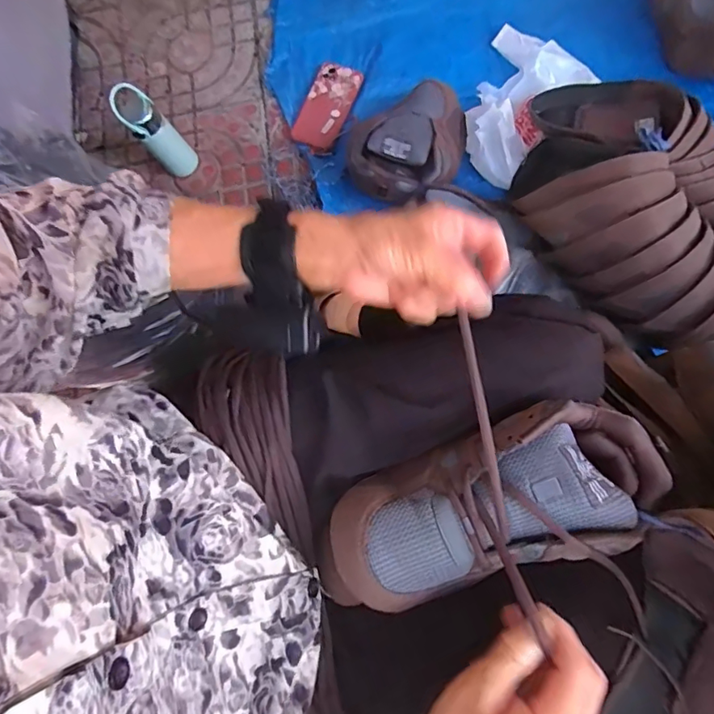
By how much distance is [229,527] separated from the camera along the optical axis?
34.8cm

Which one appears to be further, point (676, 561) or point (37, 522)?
point (676, 561)

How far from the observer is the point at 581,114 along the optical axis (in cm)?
74.8

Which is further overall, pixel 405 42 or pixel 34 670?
pixel 405 42

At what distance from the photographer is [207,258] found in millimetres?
320

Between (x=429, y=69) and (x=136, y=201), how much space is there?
746mm

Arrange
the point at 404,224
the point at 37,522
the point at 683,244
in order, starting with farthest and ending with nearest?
the point at 683,244 > the point at 404,224 > the point at 37,522

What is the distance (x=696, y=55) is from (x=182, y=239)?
86.6 centimetres

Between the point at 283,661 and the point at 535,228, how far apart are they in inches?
23.11

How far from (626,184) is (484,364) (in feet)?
1.245

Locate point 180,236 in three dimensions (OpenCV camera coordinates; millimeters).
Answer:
(-109, -76, 314)

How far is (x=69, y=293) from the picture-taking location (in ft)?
1.021

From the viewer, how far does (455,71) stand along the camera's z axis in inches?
34.06

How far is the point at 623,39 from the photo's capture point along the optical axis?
0.788 meters

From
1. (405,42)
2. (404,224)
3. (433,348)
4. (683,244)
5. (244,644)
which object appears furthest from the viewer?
(405,42)

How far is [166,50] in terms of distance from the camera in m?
0.989

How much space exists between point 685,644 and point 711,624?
0.022 meters

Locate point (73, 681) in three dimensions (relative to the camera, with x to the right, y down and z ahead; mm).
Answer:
(-112, 129, 217)

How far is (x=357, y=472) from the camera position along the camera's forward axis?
1.232 feet

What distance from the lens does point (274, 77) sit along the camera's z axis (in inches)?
35.86

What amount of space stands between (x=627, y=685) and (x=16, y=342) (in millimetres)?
456

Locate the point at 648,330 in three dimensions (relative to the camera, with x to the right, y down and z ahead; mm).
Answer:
(370, -34, 612)

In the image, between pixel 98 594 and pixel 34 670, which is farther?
pixel 98 594
